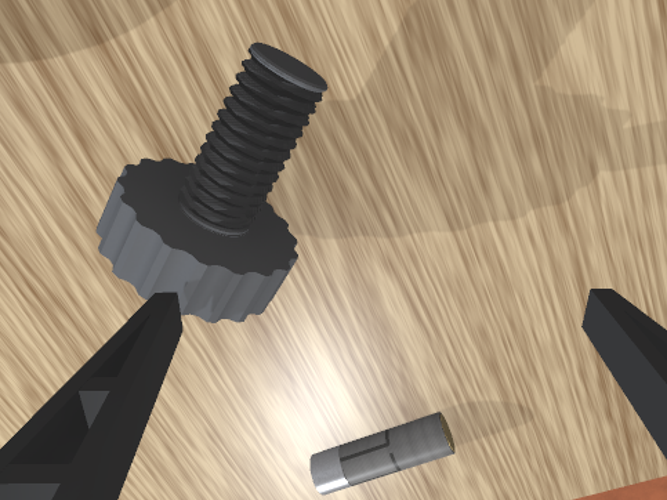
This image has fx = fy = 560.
Which is at a greater distance from the camera, the spot at pixel (141, 229) or the battery located at (381, 453)? Format: JSON
=> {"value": "battery located at (381, 453)"}
how far is it the bolt located at (217, 200) to the battery located at (381, 453)
I need it in m. Format: JSON
=> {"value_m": 0.111}
Check whether the distance from the camera to the bolt located at (217, 200) exceeds 0.3 m. Format: JSON
=> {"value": false}
If I'm looking through this camera, how far away is the spot at pixel (450, 427) (m)? Format: JSON
=> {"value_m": 0.203}
How far is the spot at pixel (635, 86) from me, looking through this camera (m)? Format: JSON
=> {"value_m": 0.146}
